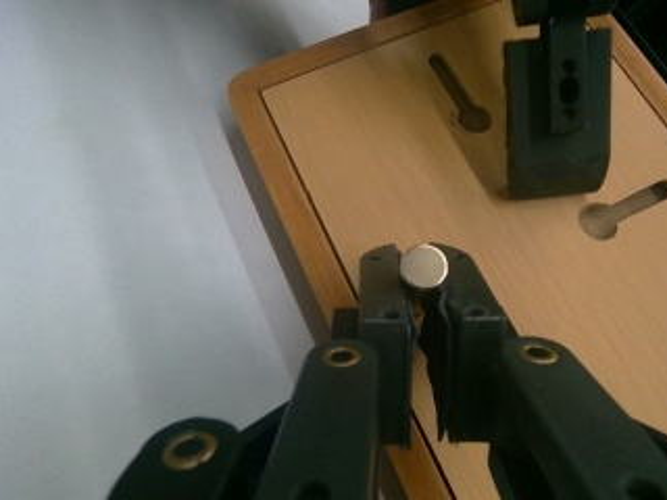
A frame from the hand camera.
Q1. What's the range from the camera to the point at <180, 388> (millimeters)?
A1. ~100 millimeters

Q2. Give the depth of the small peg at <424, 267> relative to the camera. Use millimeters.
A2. ~80 millimeters

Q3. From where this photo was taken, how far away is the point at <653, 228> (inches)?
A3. ~3.9 inches

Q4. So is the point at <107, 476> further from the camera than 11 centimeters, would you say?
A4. No

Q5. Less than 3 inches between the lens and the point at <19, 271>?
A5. No

